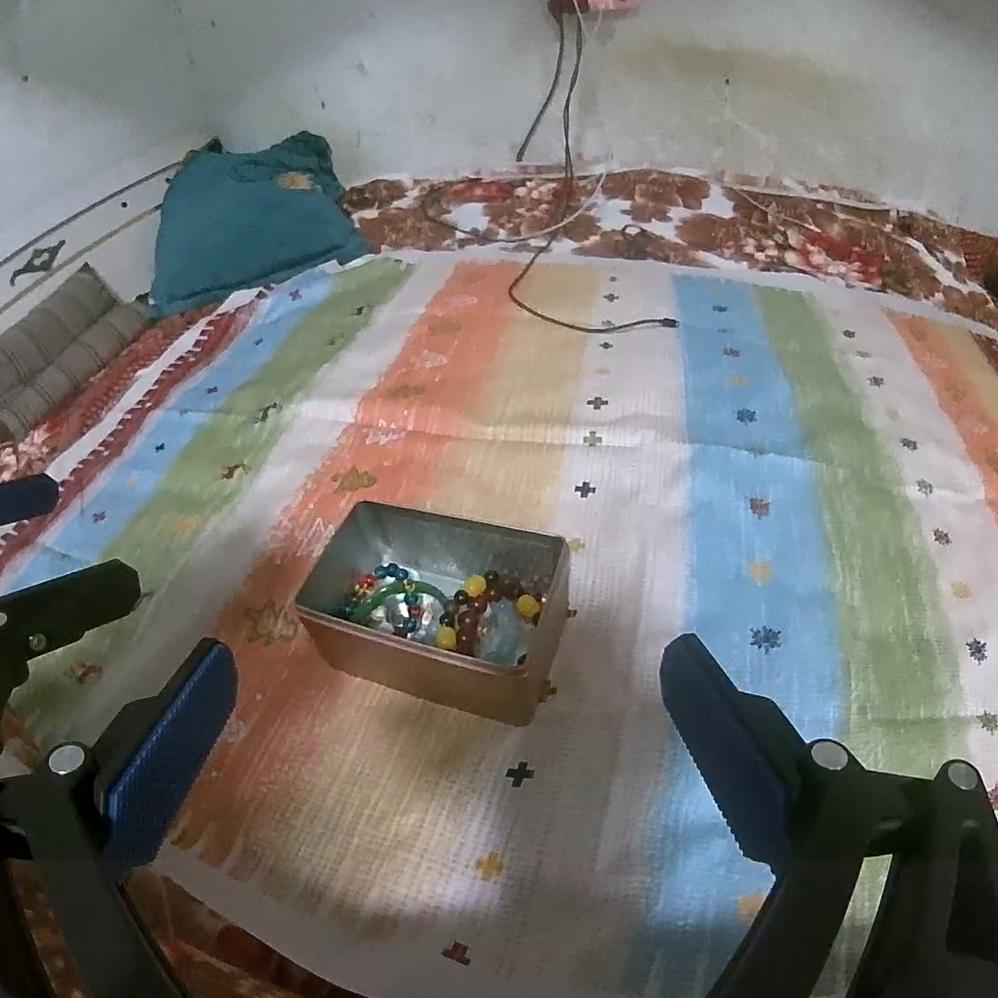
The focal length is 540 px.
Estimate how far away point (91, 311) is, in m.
0.76
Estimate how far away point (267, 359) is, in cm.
63.9
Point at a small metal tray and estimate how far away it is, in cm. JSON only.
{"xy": [441, 548], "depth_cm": 34.7}
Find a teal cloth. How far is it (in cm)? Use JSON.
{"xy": [240, 219], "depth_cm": 85.4}
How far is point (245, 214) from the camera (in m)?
0.86
